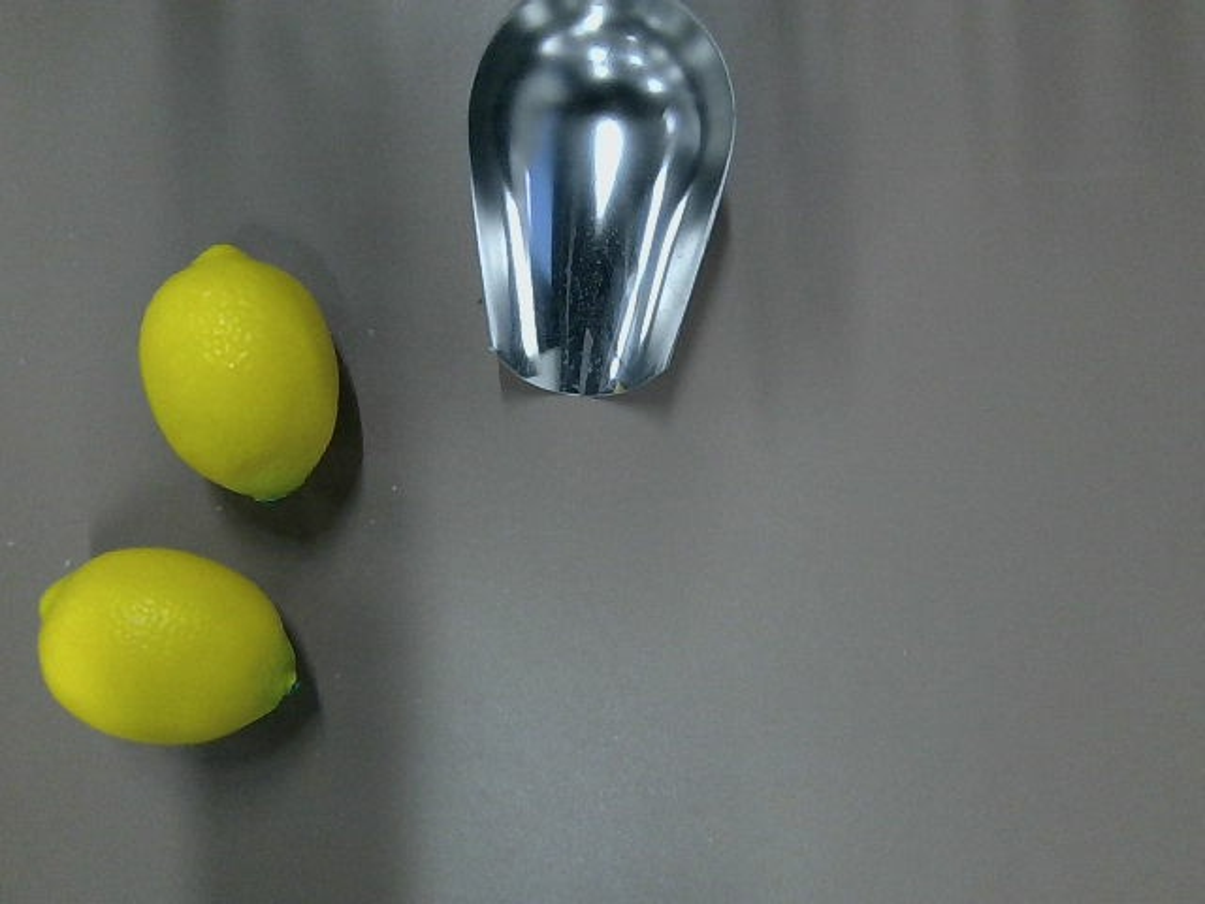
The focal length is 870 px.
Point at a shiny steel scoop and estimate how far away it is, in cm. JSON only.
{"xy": [599, 108], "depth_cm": 32.0}
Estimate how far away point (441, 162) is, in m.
0.356
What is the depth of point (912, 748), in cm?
36.9
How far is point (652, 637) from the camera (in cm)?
36.4
